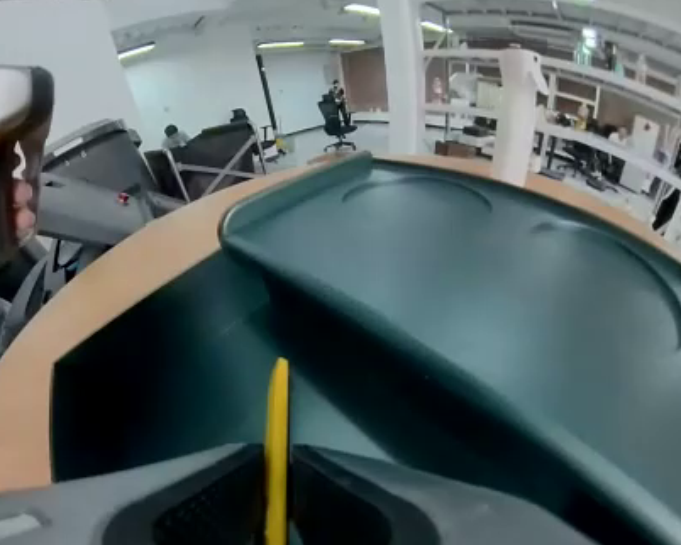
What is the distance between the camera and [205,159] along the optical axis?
3.677 ft

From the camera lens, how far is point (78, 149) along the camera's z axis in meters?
0.653

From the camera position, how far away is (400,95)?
6.394ft

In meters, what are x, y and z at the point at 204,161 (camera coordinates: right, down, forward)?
(-0.638, -0.571, 1.115)

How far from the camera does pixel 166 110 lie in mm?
3170

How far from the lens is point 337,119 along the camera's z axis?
4.985 meters

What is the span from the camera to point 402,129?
6.907ft

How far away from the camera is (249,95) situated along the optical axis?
4.044 m

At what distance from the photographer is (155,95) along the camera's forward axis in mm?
2953

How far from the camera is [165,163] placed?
3.312 feet

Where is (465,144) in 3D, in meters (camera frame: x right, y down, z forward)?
(1.063, -1.072, 2.077)

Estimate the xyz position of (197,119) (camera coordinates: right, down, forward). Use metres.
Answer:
(-2.201, -2.648, 3.580)
